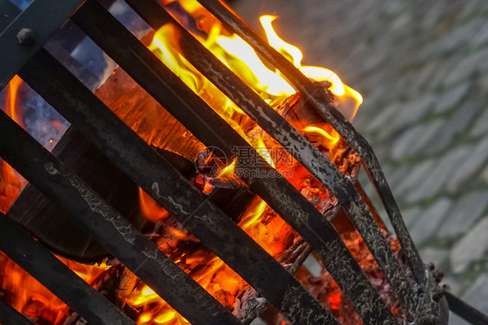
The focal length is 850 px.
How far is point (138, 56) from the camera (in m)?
0.88
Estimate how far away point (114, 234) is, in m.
0.86
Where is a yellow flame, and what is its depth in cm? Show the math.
Location: (310, 69)
Endpoints: (260, 21), (358, 106)
Size in pixels = sqrt((358 - 260)**2 + (106 - 21)**2) = 130 px
Real size ~ 16.0 cm
Distance from the camera = focal length * real size / size in pixels = 850 * 16.0 / 130 = 104.6 cm
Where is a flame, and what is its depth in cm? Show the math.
Location: (323, 133)
Endpoints: (305, 126), (338, 139)
Size in pixels = sqrt((338 - 305)**2 + (139 - 126)**2) = 35 px
Real size ~ 4.2 cm
Distance from the camera = focal length * real size / size in pixels = 850 * 4.2 / 35 = 102.0 cm
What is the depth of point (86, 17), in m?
0.88
